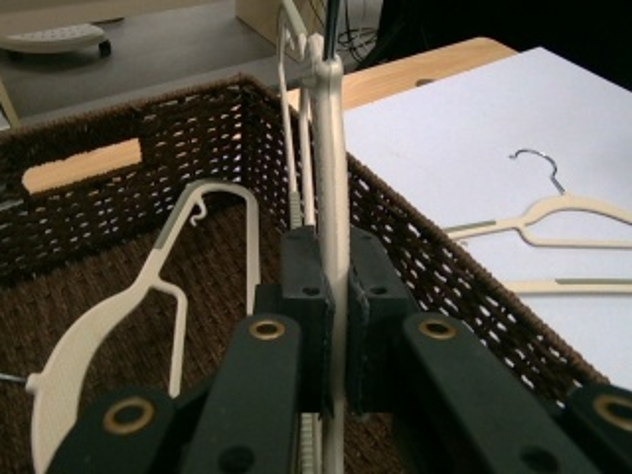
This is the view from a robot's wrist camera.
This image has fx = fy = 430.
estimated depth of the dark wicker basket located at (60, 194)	28.5 centimeters
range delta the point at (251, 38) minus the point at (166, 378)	167.9 centimeters
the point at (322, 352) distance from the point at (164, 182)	29.0 centimeters
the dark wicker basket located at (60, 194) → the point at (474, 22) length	143.0 centimeters
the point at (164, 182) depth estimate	33.7 centimeters
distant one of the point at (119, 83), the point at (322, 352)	the point at (119, 83)
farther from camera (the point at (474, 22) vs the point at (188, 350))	the point at (474, 22)
